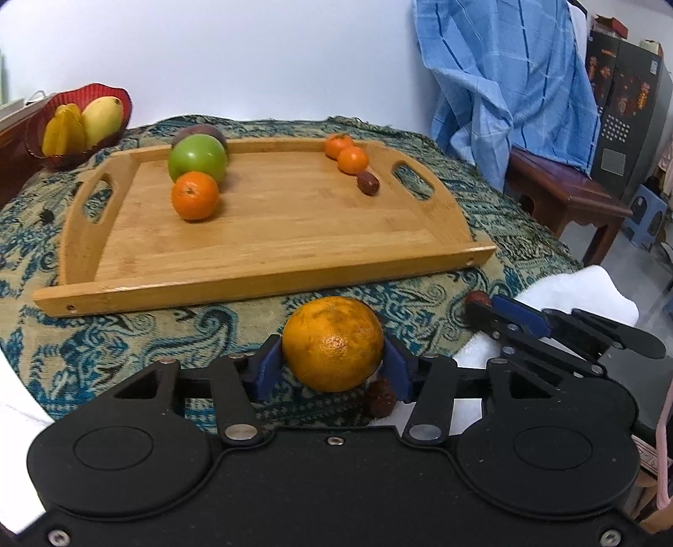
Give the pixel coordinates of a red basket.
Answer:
(80,122)

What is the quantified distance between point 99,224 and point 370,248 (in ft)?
0.79

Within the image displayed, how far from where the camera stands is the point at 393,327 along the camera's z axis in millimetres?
217

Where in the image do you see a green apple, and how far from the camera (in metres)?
(197,158), 0.251 metres

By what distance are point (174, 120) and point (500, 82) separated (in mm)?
741

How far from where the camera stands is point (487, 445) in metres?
0.05

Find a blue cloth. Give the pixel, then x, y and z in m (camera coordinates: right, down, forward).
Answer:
(505, 80), at (0.433, -0.468, 0.608)

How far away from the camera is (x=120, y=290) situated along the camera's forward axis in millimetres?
161

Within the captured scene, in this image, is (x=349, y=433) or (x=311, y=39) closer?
(x=349, y=433)

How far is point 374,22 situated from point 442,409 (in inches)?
32.28

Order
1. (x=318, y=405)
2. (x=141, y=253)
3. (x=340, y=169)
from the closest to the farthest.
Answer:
(x=318, y=405) → (x=141, y=253) → (x=340, y=169)

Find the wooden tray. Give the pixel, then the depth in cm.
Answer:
[269, 219], 26.8 cm

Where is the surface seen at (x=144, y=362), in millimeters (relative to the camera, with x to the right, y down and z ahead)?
(-115, 59, 159)

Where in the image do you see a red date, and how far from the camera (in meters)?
(380, 398), 0.165 meters

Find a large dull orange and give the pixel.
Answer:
(333,343)

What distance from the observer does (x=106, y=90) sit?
0.41m

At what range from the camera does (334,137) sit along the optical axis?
37.5 centimetres

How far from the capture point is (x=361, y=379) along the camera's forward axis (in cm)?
13.4

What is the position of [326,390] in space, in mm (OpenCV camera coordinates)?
(-4, 56, 133)

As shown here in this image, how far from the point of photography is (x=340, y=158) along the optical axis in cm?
35.5

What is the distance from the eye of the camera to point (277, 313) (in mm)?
207

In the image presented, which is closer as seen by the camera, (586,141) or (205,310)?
(205,310)

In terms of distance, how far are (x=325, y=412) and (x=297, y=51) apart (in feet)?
2.38
